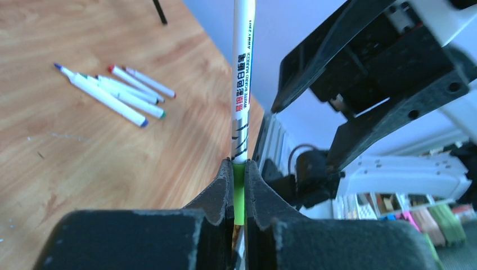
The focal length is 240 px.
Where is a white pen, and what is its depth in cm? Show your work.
Location: (141, 77)
Edge pixels: (123, 67), (175, 96)
Size in pixels = √((175 − 123)² + (96 − 67)²) = 60 px
Physical size ≈ 8.3 cm
Depth = focal length × physical size / size in pixels = 240 × 8.3 / 60 = 33.2 cm
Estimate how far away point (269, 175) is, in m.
0.526
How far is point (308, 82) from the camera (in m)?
0.175
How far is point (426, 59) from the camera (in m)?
0.189
